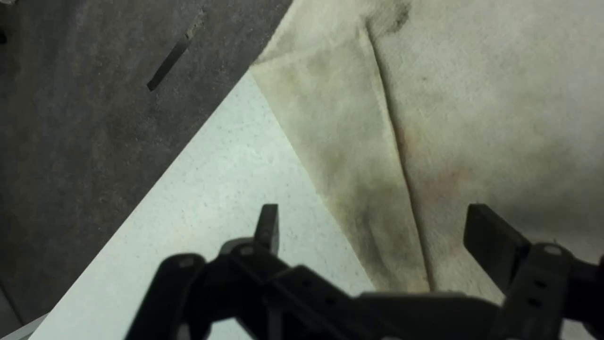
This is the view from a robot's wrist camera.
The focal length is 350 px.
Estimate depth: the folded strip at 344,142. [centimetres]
20.4

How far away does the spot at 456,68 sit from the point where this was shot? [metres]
0.165

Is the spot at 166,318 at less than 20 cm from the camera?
Yep

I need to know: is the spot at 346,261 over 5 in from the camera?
Yep

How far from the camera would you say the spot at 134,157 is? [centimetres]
176.4

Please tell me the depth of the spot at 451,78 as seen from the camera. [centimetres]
16.7

